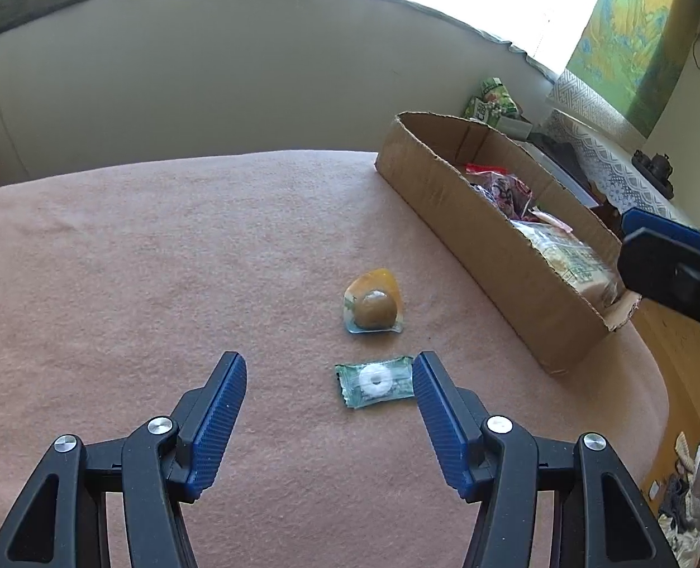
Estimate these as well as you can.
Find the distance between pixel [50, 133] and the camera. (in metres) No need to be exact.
0.41
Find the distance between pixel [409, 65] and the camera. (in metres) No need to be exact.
0.67
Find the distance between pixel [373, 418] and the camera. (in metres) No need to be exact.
0.17
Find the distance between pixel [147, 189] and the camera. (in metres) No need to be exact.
0.23
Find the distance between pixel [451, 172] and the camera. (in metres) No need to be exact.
0.24
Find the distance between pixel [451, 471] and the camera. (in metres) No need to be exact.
0.07
